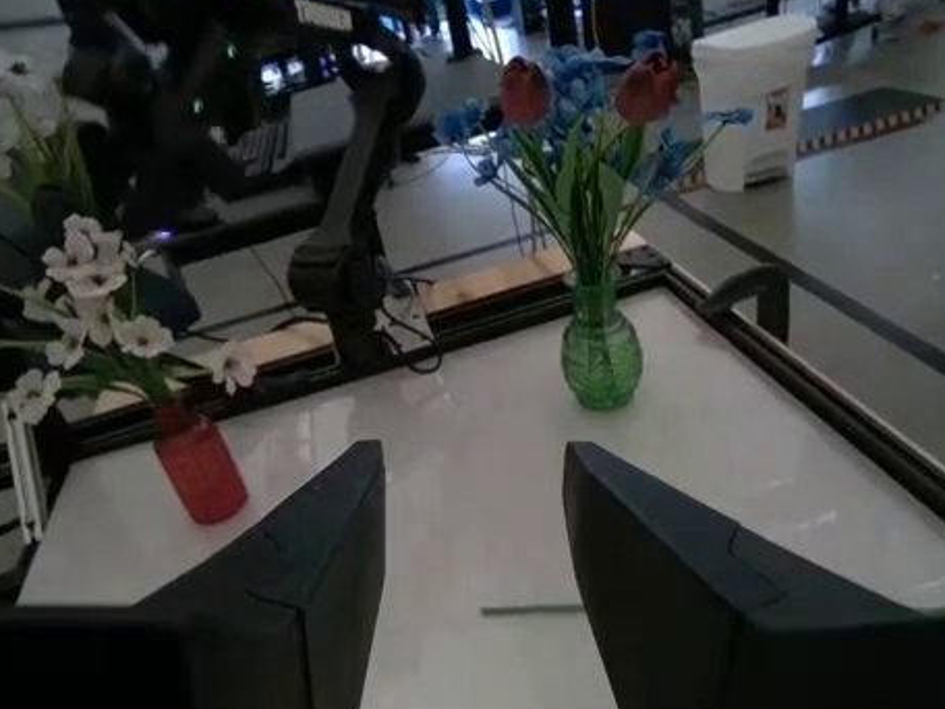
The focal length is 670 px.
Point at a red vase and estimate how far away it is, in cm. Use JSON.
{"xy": [199, 471], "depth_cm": 59.8}
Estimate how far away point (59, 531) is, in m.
0.665
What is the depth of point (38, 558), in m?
0.640
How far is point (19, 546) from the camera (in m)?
0.714
